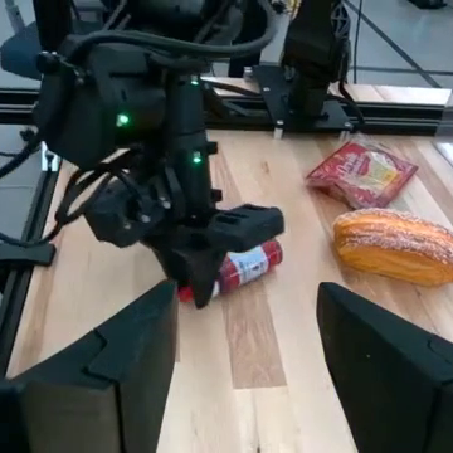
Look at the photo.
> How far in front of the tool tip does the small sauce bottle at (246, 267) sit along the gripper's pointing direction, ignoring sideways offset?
The small sauce bottle at (246, 267) is 0.261m ahead.
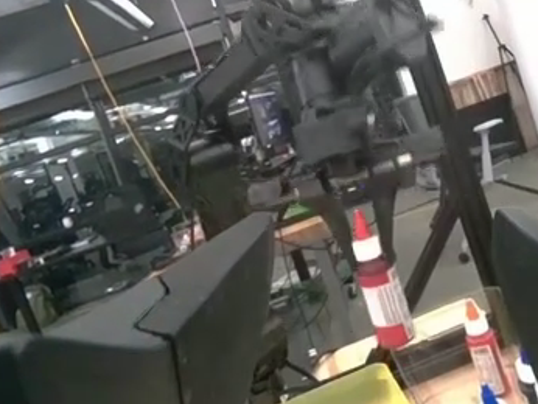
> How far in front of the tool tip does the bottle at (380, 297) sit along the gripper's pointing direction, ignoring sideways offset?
The bottle at (380, 297) is 0.268m ahead.
